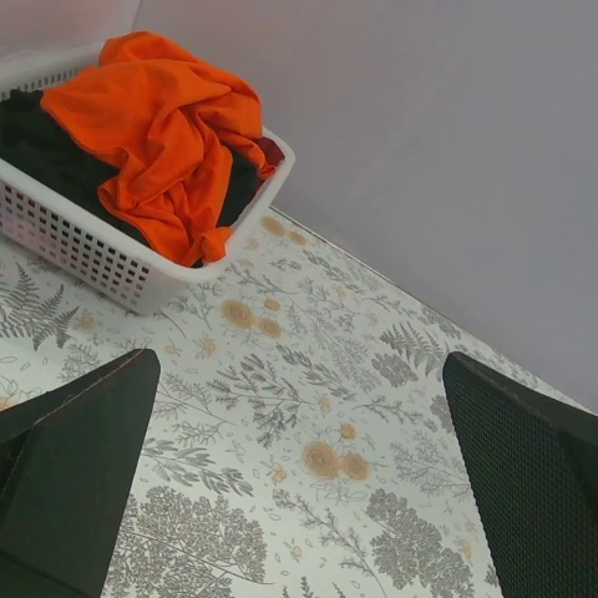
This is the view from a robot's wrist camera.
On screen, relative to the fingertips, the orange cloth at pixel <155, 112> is higher.
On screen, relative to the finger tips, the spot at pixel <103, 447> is lower.
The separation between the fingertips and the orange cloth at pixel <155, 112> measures 36 centimeters.
